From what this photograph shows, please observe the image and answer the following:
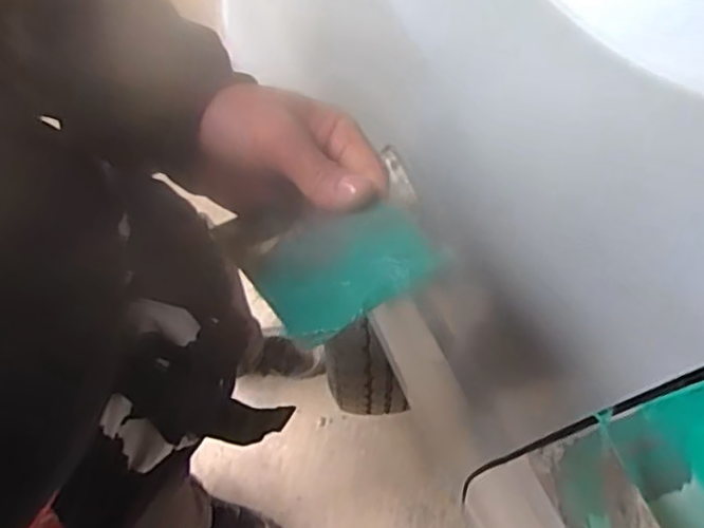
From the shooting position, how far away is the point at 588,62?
0.345 metres

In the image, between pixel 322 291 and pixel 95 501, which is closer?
pixel 322 291

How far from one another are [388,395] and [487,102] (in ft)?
2.143

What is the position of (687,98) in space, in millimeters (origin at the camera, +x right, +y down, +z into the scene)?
(141, -70, 293)

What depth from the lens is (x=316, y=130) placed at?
1.138 feet

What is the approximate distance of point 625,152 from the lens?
1.100ft

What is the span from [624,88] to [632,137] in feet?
0.077

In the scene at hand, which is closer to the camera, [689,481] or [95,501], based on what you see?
[689,481]

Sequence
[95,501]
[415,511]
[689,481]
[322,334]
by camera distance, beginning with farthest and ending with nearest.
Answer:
[415,511], [95,501], [689,481], [322,334]

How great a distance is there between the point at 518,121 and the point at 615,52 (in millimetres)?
92

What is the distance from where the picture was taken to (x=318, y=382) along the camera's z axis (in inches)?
53.86

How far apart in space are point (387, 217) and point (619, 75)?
128 millimetres

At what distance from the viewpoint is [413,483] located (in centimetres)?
131.3

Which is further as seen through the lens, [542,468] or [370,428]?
[370,428]

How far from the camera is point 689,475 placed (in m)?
0.339

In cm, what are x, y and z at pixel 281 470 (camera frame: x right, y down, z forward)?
(-13.6, 40.0, 135.3)

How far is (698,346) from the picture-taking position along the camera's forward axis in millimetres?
309

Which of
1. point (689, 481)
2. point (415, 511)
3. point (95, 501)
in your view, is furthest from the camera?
point (415, 511)

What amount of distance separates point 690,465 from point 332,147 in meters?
0.231

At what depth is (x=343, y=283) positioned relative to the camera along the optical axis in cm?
28.7

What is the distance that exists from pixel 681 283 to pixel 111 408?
0.330m

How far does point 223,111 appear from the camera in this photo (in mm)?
341

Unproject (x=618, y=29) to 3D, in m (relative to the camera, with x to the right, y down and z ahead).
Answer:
(0.124, -0.109, 0.324)
